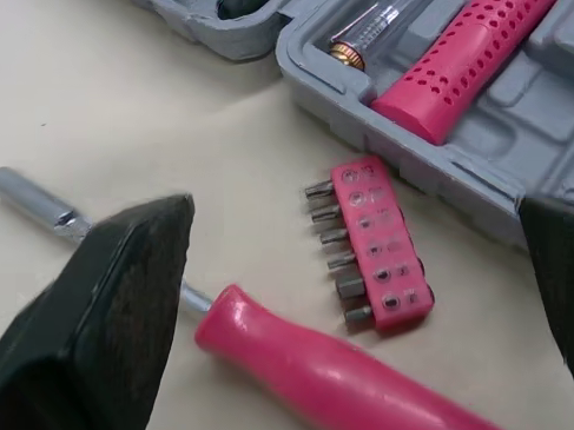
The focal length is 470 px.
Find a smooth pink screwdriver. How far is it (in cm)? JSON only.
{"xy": [427, 101], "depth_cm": 13.9}
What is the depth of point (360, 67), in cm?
15.8
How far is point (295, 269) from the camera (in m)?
0.146
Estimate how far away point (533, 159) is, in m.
0.149
